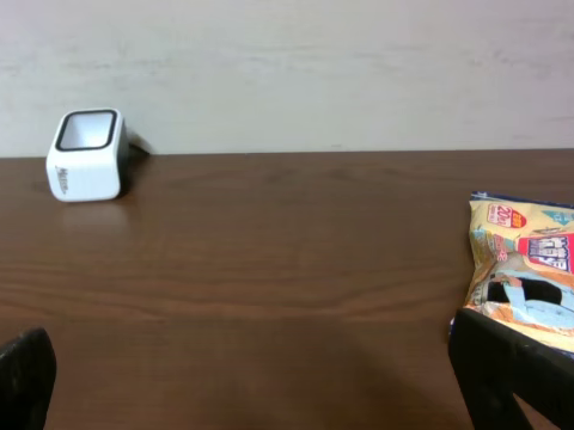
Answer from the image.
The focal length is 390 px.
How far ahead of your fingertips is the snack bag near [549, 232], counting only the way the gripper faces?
9.5 inches.
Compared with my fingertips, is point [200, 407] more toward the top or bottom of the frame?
Bottom.
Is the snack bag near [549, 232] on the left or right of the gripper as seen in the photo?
Right.
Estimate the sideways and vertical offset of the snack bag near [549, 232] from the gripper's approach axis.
10.9 inches right and 3.5 inches down.
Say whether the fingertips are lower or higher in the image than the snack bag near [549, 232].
Lower.
